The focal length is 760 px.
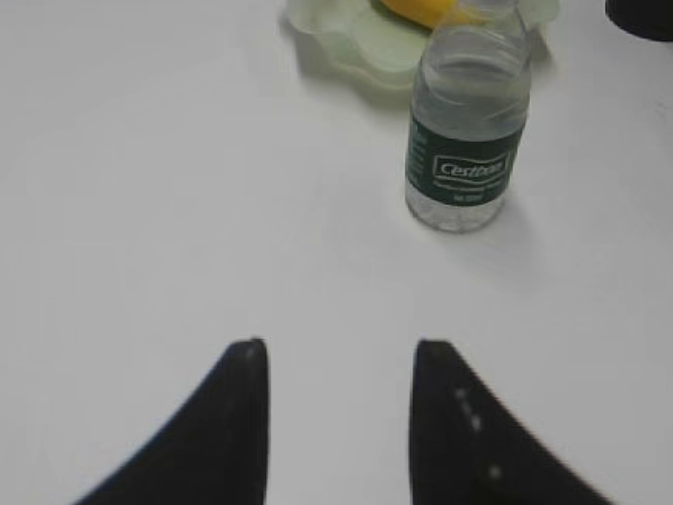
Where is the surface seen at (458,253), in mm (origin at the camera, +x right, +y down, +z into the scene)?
(71, 0, 446)

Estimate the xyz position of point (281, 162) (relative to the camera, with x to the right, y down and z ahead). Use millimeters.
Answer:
(-36, -59, 490)

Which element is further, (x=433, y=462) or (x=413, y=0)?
(x=413, y=0)

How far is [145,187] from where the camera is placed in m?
0.473

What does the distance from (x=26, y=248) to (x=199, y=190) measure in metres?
0.106

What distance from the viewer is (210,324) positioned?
411mm

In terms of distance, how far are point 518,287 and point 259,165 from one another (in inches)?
7.03

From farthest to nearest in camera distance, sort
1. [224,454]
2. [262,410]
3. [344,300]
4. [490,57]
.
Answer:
[344,300] → [490,57] → [262,410] → [224,454]

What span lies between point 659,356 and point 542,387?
0.067 m

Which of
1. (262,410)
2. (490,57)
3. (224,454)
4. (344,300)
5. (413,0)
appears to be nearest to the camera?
(224,454)

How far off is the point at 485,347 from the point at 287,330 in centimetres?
10.5

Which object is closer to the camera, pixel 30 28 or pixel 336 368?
pixel 336 368

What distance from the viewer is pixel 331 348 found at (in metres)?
0.404

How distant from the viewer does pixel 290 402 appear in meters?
0.384

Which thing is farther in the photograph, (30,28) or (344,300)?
(30,28)

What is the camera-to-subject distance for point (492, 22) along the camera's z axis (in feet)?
1.162

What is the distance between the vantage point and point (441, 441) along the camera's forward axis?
0.316 ft

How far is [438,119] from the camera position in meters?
0.393

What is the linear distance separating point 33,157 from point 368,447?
11.26 inches

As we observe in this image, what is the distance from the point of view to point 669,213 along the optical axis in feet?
1.544

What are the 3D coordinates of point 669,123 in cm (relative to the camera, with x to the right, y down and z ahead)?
(22.8, -8.9, 52.2)

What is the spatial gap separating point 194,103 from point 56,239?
140 millimetres

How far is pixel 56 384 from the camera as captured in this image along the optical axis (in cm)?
38.7
